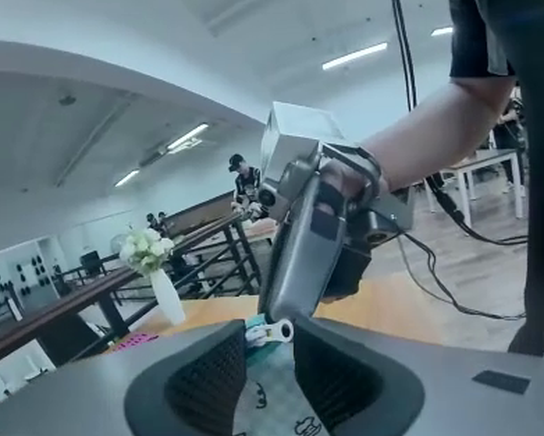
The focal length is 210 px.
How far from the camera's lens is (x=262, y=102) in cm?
344.7

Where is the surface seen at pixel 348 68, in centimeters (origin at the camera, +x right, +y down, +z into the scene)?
(178.0, -342.6, 411.2)

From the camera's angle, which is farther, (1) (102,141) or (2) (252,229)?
(1) (102,141)

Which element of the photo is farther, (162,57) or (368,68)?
(368,68)

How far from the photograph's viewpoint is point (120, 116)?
2935mm

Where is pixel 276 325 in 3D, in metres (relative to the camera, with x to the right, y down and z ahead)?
(0.002, 0.056, 0.103)

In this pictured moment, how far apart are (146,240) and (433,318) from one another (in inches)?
30.23

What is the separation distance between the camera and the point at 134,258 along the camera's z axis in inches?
22.49

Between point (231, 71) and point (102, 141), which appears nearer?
point (231, 71)

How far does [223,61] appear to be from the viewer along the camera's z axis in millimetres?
2411

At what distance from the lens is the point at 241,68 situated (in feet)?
9.766

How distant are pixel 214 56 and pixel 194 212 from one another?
392.1 centimetres

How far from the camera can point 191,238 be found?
1.306 m

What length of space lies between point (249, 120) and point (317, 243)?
10.138 ft

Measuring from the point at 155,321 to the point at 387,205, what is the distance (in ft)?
3.013

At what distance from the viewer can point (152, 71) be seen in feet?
3.897

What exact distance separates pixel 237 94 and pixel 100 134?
9.131 feet

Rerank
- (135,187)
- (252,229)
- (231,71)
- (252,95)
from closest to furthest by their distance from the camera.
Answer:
(252,229) < (231,71) < (252,95) < (135,187)

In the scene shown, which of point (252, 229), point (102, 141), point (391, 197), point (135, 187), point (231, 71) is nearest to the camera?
point (391, 197)

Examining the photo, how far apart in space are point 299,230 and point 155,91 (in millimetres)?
1824

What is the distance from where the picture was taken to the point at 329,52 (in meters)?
3.545

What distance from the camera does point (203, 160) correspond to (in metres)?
5.255

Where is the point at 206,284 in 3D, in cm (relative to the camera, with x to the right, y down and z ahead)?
(-77.6, 80.0, 237.8)
